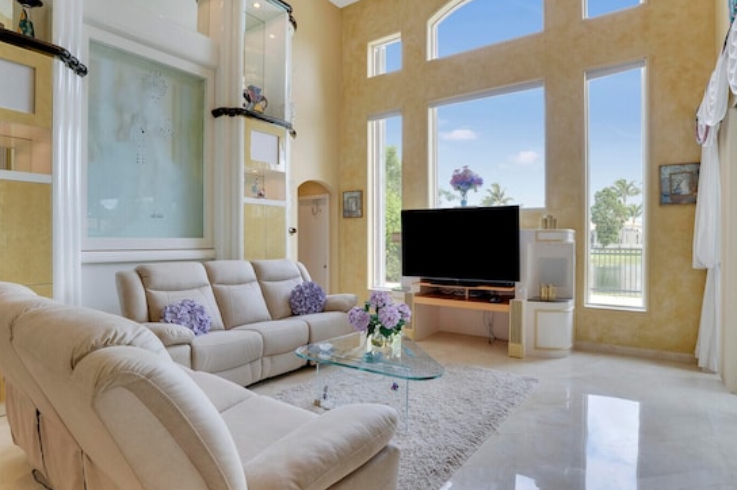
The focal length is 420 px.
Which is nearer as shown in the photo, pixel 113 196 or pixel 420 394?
pixel 420 394

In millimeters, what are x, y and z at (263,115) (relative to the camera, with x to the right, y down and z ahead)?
(-1257, -1548, 5138)

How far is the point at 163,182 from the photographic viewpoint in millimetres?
4643

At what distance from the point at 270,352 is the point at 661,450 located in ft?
9.33

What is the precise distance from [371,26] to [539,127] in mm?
3228

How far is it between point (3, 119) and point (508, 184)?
504 cm

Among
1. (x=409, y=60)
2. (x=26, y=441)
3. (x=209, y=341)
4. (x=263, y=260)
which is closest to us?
(x=26, y=441)

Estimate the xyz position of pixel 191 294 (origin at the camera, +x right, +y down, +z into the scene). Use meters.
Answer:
(-1.57, 0.44, 3.78)

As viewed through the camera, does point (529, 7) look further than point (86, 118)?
Yes

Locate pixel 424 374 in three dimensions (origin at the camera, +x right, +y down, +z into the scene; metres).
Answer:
(0.33, 0.77, 2.47)

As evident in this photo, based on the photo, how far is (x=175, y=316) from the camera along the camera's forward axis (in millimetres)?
3444

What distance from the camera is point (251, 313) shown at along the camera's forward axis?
4073 millimetres

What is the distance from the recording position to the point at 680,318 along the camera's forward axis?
4.34m

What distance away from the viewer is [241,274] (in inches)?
169

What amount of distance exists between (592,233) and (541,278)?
0.78 metres

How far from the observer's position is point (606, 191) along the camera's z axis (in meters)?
4.84

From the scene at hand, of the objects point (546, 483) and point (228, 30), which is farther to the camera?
point (228, 30)

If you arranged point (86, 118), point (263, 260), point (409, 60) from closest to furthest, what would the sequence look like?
1. point (86, 118)
2. point (263, 260)
3. point (409, 60)

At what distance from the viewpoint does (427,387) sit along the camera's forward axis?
347cm

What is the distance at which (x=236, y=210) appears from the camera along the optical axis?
490cm

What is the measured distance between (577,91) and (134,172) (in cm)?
499

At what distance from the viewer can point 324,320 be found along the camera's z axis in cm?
411

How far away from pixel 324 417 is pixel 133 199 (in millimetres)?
3848
